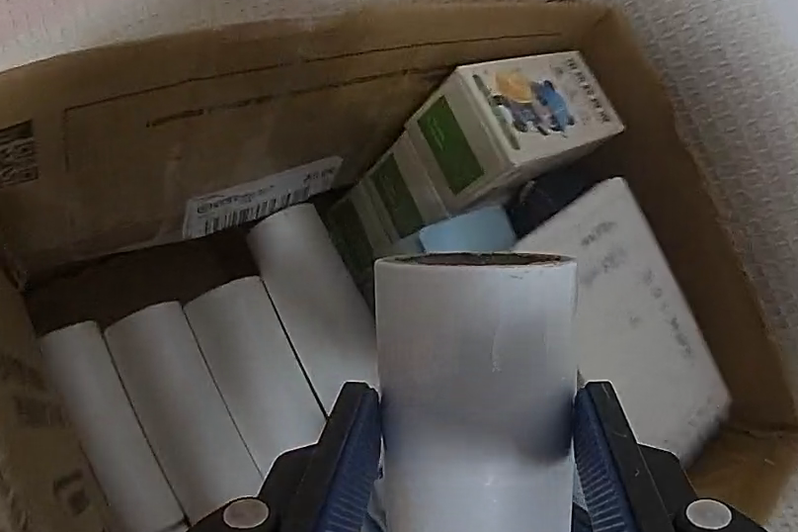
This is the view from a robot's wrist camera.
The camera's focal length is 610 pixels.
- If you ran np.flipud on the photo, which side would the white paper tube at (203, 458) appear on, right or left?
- left
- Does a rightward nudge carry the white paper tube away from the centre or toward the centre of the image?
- toward the centre
